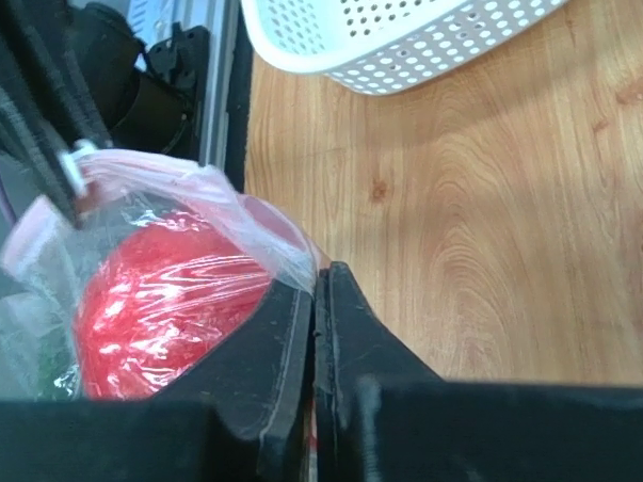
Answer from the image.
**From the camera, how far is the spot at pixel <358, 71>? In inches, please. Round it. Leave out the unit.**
17

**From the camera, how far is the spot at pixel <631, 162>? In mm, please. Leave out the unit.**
370

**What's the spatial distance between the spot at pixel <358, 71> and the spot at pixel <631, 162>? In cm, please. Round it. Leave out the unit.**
17

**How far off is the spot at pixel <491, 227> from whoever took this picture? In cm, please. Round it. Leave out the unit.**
40

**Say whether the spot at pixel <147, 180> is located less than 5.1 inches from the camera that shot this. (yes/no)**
No.

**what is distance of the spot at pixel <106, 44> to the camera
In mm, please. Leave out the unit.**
472

